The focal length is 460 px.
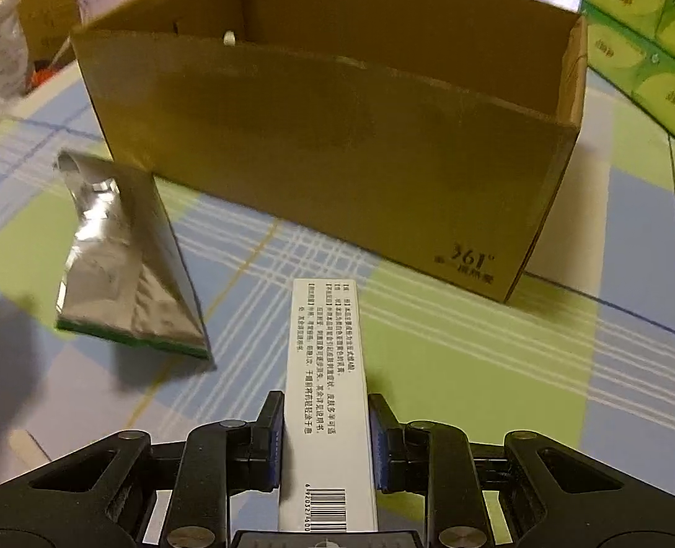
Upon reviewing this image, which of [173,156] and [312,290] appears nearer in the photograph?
[312,290]

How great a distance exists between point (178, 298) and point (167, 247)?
0.129 ft

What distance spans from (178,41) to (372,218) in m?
0.156

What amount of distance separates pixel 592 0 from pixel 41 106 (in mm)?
694

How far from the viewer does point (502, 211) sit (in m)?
0.222

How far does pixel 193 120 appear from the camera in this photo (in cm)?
27.7

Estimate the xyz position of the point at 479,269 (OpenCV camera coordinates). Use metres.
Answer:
(0.082, -0.003, 0.260)

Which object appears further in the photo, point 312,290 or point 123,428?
point 123,428

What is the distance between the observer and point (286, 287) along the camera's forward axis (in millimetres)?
279

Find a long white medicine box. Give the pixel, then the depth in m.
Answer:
(328, 392), 0.126 m

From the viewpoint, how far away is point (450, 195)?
0.231m

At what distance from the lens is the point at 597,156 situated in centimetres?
37.9

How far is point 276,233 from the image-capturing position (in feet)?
1.009

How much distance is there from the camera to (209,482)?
72 millimetres

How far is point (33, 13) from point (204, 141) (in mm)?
1161

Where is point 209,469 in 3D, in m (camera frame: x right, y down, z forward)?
(-0.023, 0.035, 0.076)

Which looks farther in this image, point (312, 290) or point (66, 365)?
point (66, 365)

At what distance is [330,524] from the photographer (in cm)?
9.5
